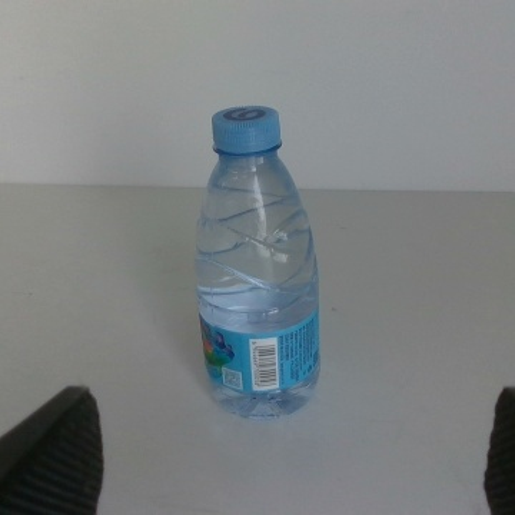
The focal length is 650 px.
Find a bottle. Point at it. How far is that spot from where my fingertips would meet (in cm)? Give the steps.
Where the fingertips would meet: pixel (293, 435), depth ≈ 11.9 cm
Bottle: pixel (255, 242), depth ≈ 31.4 cm
Ahead = object depth - fingertip depth = 31.4 - 11.9 = 19.5 cm
Right of the fingertips ≈ -0.7 cm
Down from the fingertips ≈ -4.1 cm
Distance = sqrt(ahead^2 + right^2 + down^2) = sqrt(19.5^2 + (-0.7)^2 + (-4.1)^2) = 19.9 cm
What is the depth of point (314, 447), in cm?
33.7
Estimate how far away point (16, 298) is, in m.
0.488
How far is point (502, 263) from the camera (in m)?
0.508
